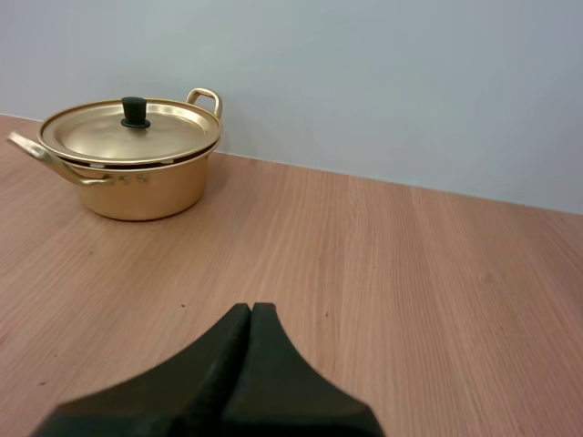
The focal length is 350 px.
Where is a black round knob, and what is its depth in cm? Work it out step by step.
Location: (134, 105)
Edges: (135, 96), (135, 127)
Apparent size = 127 - 96 = 31 px
True size ~ 2.9 cm
Distance from the camera = focal length * true size / apparent size = 350 * 2.9 / 31 = 32.7 cm
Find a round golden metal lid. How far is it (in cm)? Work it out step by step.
Location: (87, 132)
Edges: (40, 131), (219, 131)
Apparent size = 219 - 40 = 179 px
True size ~ 16.4 cm
Distance from the camera = focal length * true size / apparent size = 350 * 16.4 / 179 = 32.1 cm
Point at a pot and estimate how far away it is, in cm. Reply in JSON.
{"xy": [134, 154], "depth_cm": 30.6}
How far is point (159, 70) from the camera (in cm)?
44.5
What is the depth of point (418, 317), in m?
0.290
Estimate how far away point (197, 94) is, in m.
0.422
